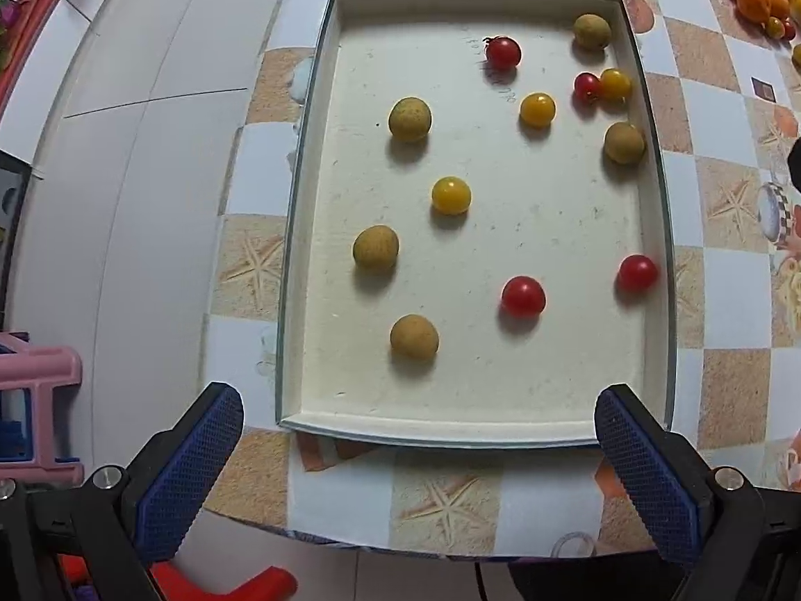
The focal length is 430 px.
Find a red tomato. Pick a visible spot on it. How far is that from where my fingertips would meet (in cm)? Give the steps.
Where the fingertips would meet: at (417, 374), depth ≈ 13.1 cm
Red tomato: at (524, 298), depth ≈ 22.0 cm
Forward = object depth - fingertip depth = 22.0 - 13.1 = 8.9 cm
Right of the fingertips ≈ 5.6 cm
Down from the fingertips ≈ -1.6 cm
Straight-line distance = √(forward² + right² + down²) = √(8.9² + 5.6² + (-1.6)²) = 10.6 cm
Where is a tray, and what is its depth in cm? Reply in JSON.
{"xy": [554, 213], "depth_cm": 24.4}
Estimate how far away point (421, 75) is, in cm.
26.8
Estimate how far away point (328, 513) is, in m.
0.221
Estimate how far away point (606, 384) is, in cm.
22.5
